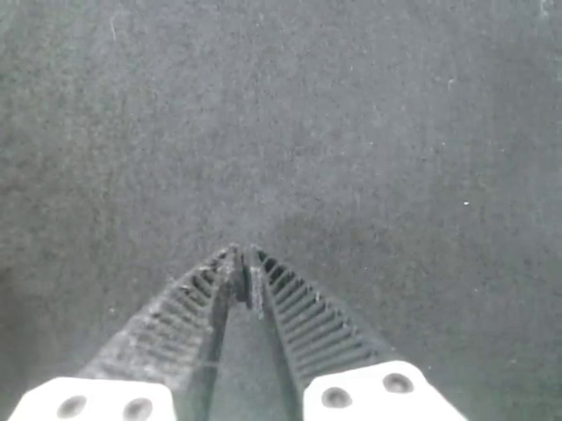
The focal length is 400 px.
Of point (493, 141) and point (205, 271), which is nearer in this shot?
point (205, 271)

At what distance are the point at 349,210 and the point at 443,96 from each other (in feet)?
0.178

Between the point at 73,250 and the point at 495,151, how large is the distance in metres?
0.156

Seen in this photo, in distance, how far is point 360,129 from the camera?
0.146 meters

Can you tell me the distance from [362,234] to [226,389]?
0.073 m

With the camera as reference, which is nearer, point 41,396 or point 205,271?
point 41,396

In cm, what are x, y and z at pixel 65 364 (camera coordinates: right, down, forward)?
(-7.3, 5.6, 13.9)

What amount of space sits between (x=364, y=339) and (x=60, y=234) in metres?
0.112

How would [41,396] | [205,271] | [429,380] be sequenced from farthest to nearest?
[429,380] → [205,271] → [41,396]

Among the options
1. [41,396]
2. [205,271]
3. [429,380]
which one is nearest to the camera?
[41,396]

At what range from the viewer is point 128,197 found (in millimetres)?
143

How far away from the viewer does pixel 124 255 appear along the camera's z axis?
0.142 m

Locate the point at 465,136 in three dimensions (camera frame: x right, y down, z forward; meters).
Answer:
(0.069, -0.025, 0.146)

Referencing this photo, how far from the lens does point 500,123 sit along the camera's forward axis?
0.146m

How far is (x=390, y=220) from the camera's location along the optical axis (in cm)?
14.4

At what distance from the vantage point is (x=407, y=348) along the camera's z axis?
0.141 metres

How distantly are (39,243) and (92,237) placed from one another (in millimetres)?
19

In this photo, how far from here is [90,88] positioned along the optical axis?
5.71 inches

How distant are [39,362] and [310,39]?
150 millimetres

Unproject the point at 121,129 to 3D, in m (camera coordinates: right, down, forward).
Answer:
(-0.056, -0.027, 0.144)

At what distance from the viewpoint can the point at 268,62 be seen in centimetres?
14.7

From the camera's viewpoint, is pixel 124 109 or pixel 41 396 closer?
pixel 41 396

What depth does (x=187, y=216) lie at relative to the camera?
0.143 meters
